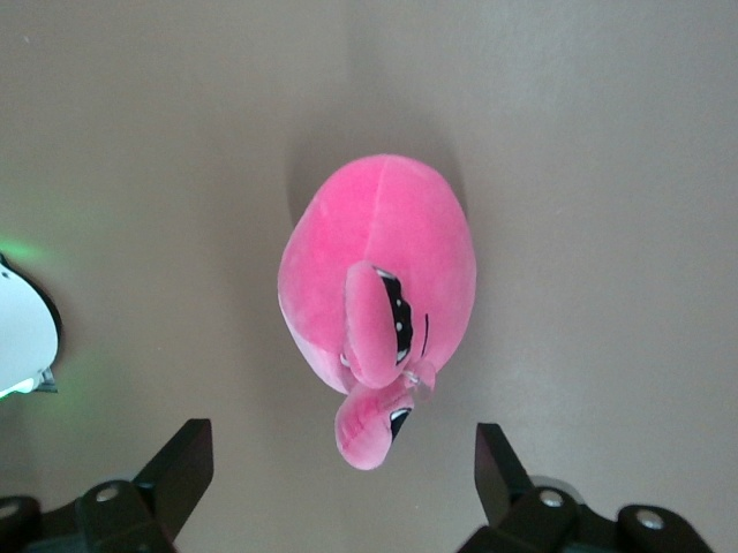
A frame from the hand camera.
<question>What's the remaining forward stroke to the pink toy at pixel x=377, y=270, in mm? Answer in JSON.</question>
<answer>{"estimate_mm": 75}</answer>
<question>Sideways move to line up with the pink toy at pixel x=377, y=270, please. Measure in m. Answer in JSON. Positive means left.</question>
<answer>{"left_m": -0.013}</answer>
